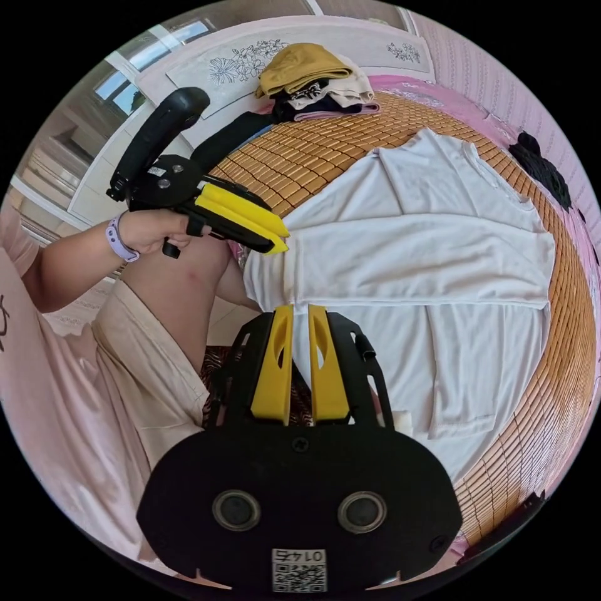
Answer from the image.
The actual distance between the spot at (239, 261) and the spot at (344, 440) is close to three hundred forty-seven millimetres.
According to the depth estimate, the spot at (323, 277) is two hundred twenty-two millimetres from the camera.
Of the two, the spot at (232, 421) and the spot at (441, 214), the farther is the spot at (441, 214).
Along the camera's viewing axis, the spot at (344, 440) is forty-four millimetres out.
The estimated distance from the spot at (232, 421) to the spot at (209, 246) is three hundred six millimetres.
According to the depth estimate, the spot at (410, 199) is two hundred one millimetres from the camera.
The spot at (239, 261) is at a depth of three hundred thirty-eight millimetres.
